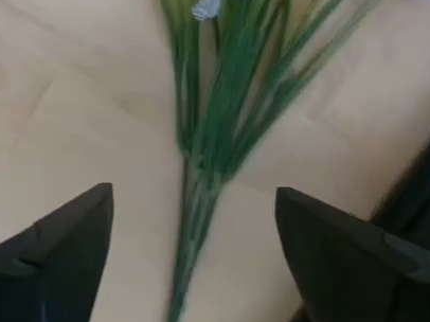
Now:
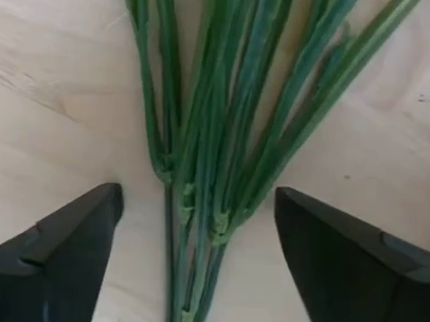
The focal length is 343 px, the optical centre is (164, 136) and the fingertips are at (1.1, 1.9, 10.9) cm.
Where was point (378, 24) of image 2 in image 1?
[308, 69]
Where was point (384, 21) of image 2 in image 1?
[311, 67]
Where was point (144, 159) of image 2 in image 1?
[173, 141]
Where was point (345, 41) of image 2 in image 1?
[290, 78]
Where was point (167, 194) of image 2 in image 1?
[184, 163]
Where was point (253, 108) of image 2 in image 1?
[237, 113]
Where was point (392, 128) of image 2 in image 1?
[316, 127]
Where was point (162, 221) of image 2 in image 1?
[180, 179]
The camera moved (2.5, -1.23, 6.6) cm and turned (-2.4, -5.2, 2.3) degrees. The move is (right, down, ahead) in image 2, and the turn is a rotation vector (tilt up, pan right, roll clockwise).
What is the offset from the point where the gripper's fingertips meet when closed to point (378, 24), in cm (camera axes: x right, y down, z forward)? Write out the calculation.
Same point in image 1: (308, 69)
Lens distortion: small
Corrected for the turn = (308, 69) rotated by (2.4, 5.2, -2.3) degrees = (344, 44)
Shift in x = 344 - 378 = -34 px
Pixels from centre = 344 - 164 = 180 px
Depth = (focal length · move right - pixels from centre · move ahead) / shift = (343 · 2.5 - 180 · 6.6) / (-34) = (857.5 - 1188) / (-34) = -330.5 / (-34) = 9.7 cm
Right of the camera = (x - centre x) · depth / focal length = (378 - 164) · 9.7 / 343 = 6.1 cm
Down from the camera = (y - centre y) · depth / focal length = (24 - 136) · 9.7 / 343 = -3.2 cm
From the fingertips = (right, down, depth) - fingertips = (6.1, -3.2, 9.7) - (1.1, 1.9, 10.9) = (5.0, -5.1, -1.2) cm
Between the fingers? no
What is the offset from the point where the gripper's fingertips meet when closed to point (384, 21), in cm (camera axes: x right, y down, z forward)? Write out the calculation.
Same point in image 1: (311, 67)
Lens distortion: small
Corrected for the turn = (311, 67) rotated by (2.4, 5.2, -2.3) degrees = (348, 42)
Shift in x = 348 - 384 = -36 px
Pixels from centre = 348 - 164 = 184 px
Depth = (focal length · move right - pixels from centre · move ahead) / shift = (343 · 2.5 - 184 · 6.6) / (-36) = (857.5 - 1214.4) / (-36) = -356.9 / (-36) = 9.9 cm
Right of the camera = (x - centre x) · depth / focal length = (384 - 164) · 9.9 / 343 = 6.3 cm
Down from the camera = (y - centre y) · depth / focal length = (21 - 136) · 9.9 / 343 = -3.3 cm
From the fingertips = (right, down, depth) - fingertips = (6.3, -3.3, 9.9) - (1.1, 1.9, 10.9) = (5.2, -5.2, -1.0) cm
Between the fingers? no
